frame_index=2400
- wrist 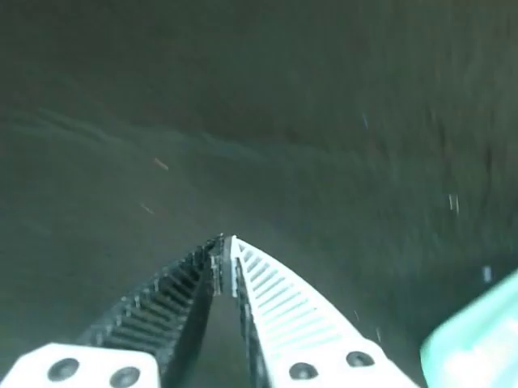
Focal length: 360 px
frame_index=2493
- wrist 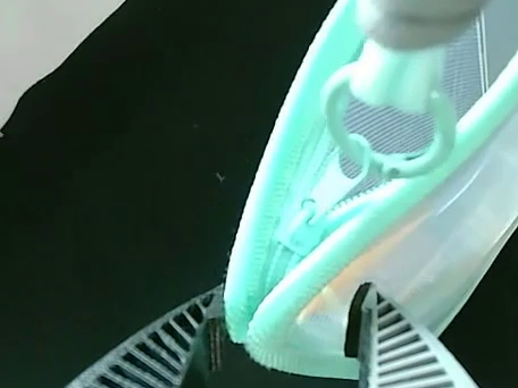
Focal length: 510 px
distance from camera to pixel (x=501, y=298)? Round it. ~11 inches
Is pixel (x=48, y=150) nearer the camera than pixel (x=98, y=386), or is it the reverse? Pixel (x=98, y=386)
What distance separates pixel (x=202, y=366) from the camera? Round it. ~5 inches
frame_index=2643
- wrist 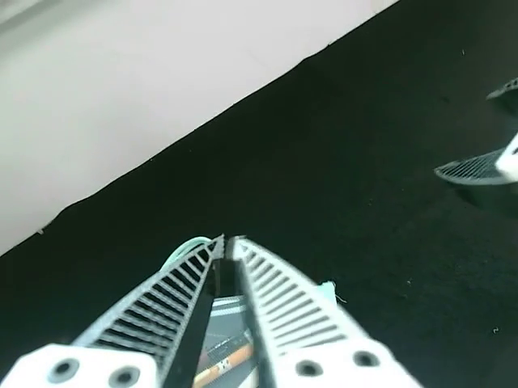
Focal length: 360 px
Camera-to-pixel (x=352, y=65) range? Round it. ~22 inches
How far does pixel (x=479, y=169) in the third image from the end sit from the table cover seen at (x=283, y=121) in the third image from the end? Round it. ~4 inches
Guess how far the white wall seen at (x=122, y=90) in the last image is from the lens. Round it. ~19 inches
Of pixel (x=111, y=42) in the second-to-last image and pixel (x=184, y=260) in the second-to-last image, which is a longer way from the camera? Pixel (x=111, y=42) in the second-to-last image
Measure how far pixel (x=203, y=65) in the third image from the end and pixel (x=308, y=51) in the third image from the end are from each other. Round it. ~2 inches
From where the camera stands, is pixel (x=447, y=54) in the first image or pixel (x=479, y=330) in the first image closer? Pixel (x=447, y=54) in the first image
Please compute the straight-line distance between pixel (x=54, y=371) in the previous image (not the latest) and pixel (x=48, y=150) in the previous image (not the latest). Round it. ~8 inches
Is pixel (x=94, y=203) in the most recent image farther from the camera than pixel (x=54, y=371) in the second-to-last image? Yes
